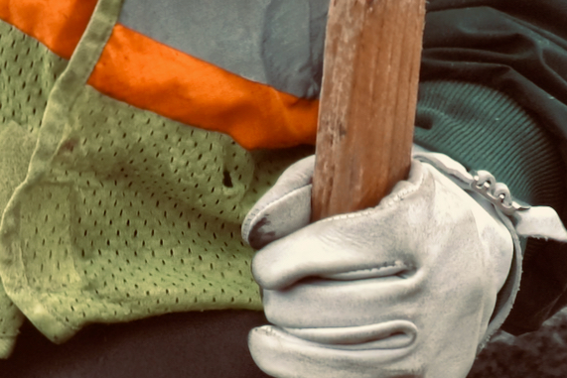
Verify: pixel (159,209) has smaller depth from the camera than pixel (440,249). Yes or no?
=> no
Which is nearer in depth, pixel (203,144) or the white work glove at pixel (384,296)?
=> the white work glove at pixel (384,296)
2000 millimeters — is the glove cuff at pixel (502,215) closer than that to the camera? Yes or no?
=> yes
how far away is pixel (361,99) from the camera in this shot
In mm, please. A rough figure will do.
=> 991 millimeters
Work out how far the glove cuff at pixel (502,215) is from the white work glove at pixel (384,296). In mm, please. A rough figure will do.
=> 108 millimeters
